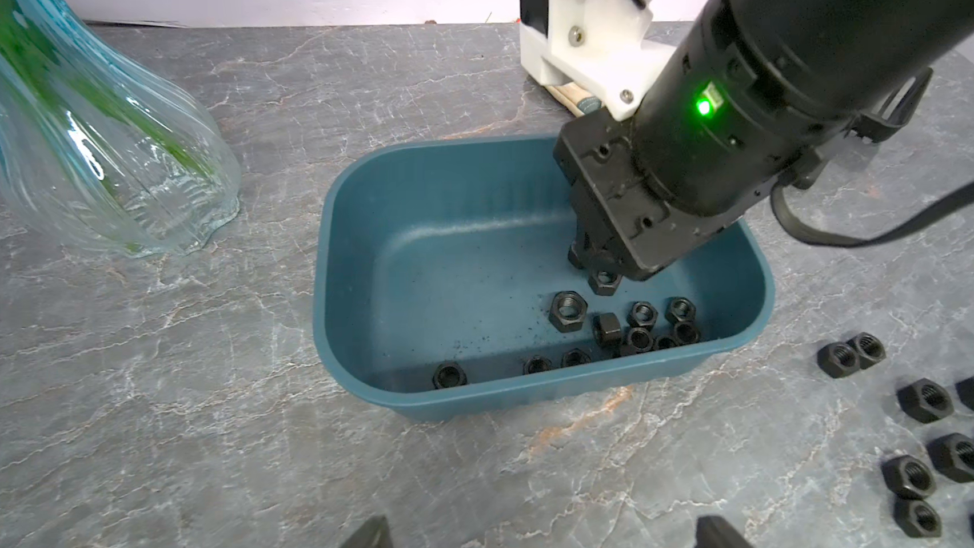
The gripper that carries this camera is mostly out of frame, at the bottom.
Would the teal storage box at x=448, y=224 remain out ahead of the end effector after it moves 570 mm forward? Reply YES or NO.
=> NO
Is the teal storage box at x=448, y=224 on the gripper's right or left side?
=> That's left.
